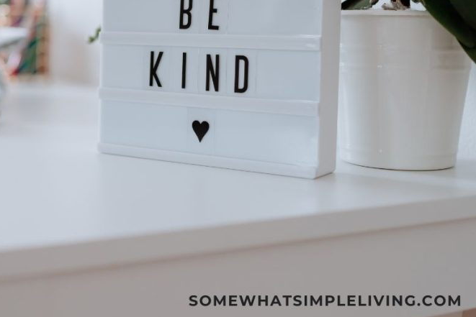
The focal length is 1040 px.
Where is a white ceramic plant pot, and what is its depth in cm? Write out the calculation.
Pixel: (399, 90)
Endpoints: (390, 11), (408, 169)
Apparent size = √((408 - 390)² + (169 - 11)²) = 159 px
Real size ≈ 12.8 cm
Distance from the camera = focal length × real size / apparent size = 1040 × 12.8 / 159 = 83.7 cm
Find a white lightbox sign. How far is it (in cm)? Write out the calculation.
Pixel: (223, 71)
Endpoints: (101, 60), (335, 80)
Apparent size = √((335 - 101)² + (80 - 60)²) = 235 px
Real size ≈ 19.0 cm
Distance from the camera = focal length × real size / apparent size = 1040 × 19.0 / 235 = 84.1 cm
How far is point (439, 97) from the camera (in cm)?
83.0
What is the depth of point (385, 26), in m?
0.835
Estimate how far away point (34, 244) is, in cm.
64.8
